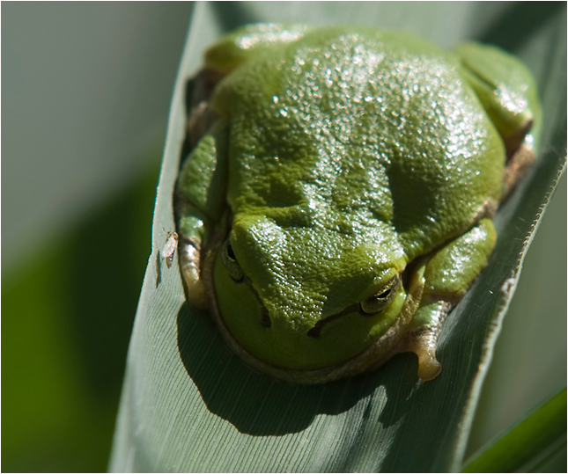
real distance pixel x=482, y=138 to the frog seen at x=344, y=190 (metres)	0.017
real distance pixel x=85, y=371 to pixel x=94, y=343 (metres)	0.004
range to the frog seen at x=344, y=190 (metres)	0.074
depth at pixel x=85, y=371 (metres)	0.092
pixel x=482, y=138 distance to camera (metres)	0.081
